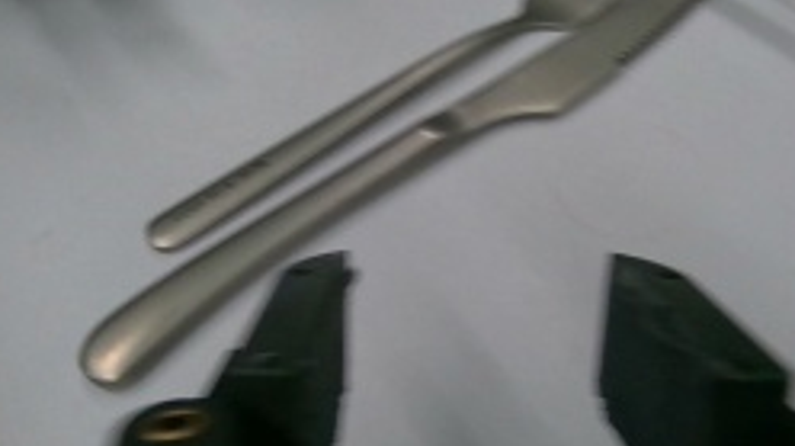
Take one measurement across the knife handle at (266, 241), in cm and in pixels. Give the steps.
Actual size ≈ 11.4 cm
Opposite edges: (85, 372), (442, 115)
Size in pixels = sqrt((442 - 85)^2 + (372 - 115)^2) = 440 px
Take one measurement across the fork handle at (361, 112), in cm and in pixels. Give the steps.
Actual size ≈ 12.9 cm
Opposite edges: (150, 243), (519, 16)
Size in pixels = sqrt((519 - 150)^2 + (243 - 16)^2) = 433 px
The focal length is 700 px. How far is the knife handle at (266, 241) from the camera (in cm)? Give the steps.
Depth = focal length * actual size / size in pixels = 700 * 11.4 / 440 = 18.1 cm
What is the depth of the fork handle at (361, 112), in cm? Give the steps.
Depth = focal length * actual size / size in pixels = 700 * 12.9 / 433 = 20.9 cm
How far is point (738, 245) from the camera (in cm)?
16.3
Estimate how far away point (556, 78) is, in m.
0.200
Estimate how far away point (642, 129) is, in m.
0.187
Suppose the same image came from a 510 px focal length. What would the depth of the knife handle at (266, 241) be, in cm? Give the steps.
Depth = focal length * actual size / size in pixels = 510 * 11.4 / 440 = 13.2 cm
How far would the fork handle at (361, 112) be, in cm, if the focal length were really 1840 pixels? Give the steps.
Depth = focal length * actual size / size in pixels = 1840 * 12.9 / 433 = 54.8 cm
